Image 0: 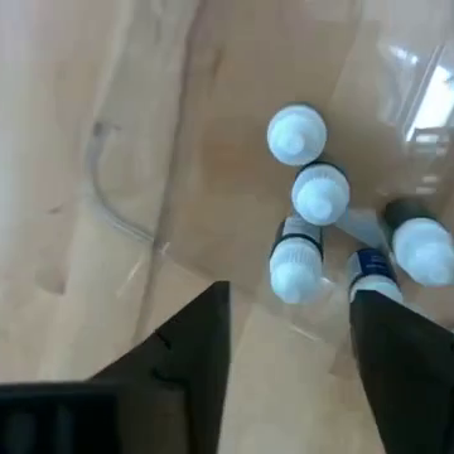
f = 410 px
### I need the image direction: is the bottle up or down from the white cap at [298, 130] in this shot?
down

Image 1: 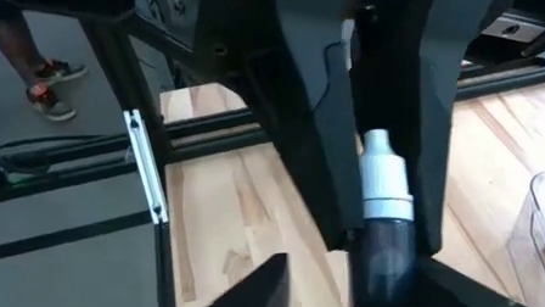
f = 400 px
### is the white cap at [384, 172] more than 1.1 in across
No

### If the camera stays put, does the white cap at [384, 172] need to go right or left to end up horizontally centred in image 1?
left

